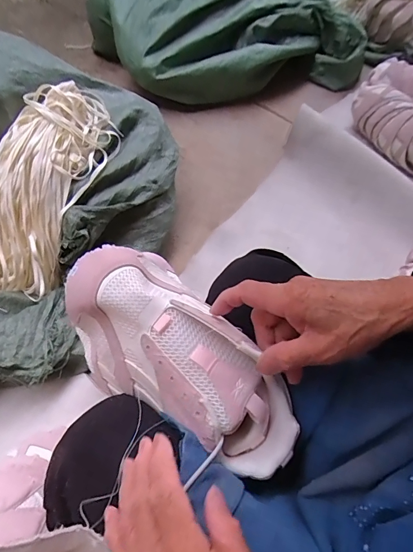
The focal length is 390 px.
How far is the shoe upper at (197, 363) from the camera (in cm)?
35.8
